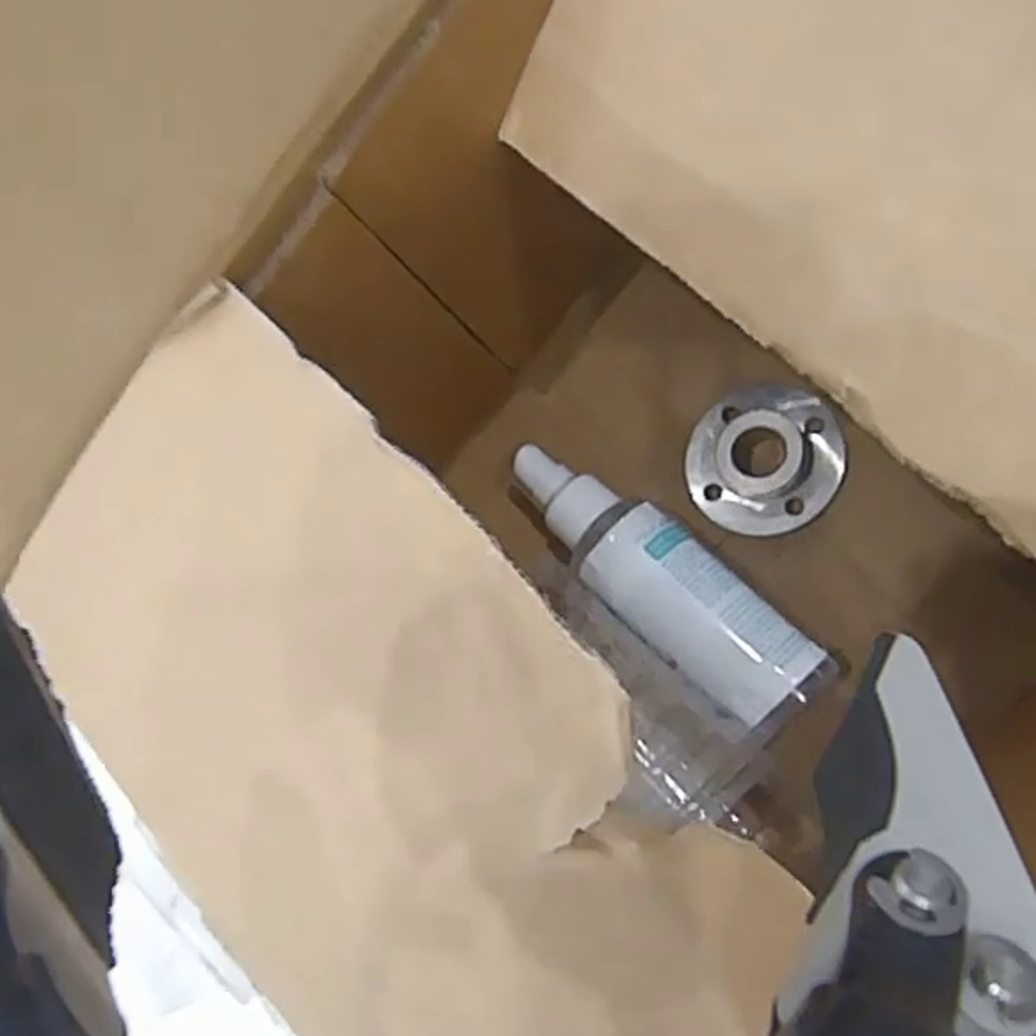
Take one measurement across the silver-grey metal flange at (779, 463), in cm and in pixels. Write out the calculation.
True size: about 5.8 cm
Opposite edges: (684, 452), (846, 472)
Size in pixels = sqrt((846 - 684)^2 + (472 - 452)^2) = 163 px
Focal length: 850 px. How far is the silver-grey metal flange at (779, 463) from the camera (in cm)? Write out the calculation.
Depth = focal length * true size / size in pixels = 850 * 5.8 / 163 = 30.2 cm
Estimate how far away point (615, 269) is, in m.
0.344
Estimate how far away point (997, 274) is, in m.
0.179
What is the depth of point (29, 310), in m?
0.223
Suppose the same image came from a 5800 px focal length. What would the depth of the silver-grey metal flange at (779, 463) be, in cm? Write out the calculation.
Depth = focal length * true size / size in pixels = 5800 * 5.8 / 163 = 206.4 cm
